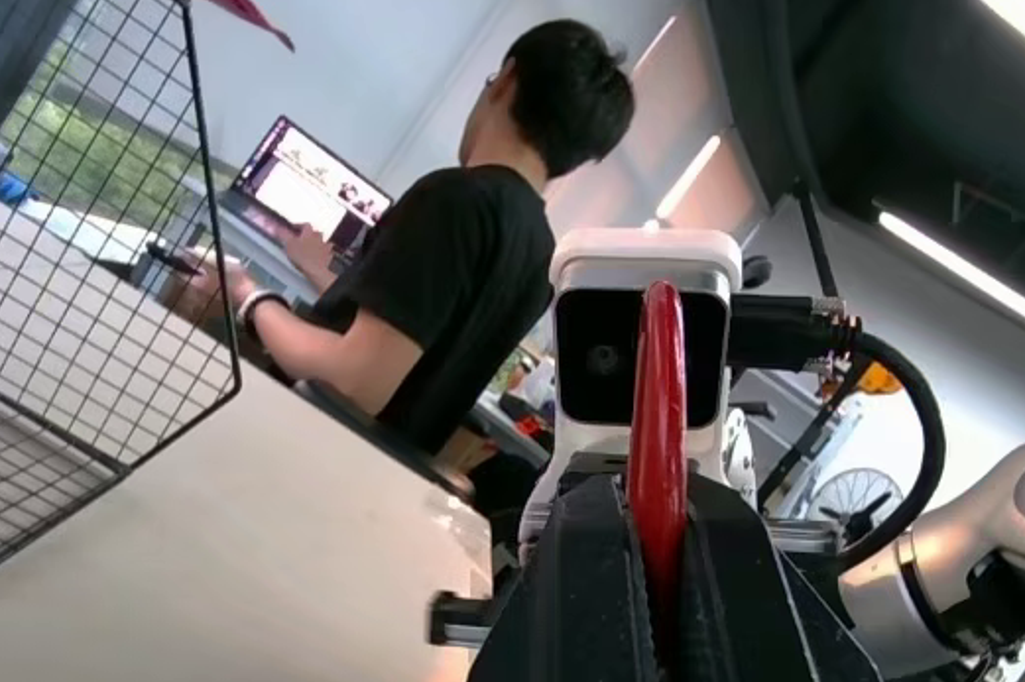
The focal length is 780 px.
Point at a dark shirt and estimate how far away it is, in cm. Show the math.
Pixel: (449, 270)
Edge pixels: (370, 236), (515, 347)
Apparent size = sqrt((515 - 370)^2 + (347 - 236)^2) = 183 px
Actual size ≈ 23.7 cm
Depth = focal length * actual size / apparent size = 780 * 23.7 / 183 = 101.0 cm
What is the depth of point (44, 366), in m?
0.403
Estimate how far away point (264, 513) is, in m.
0.429
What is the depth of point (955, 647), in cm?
33.0
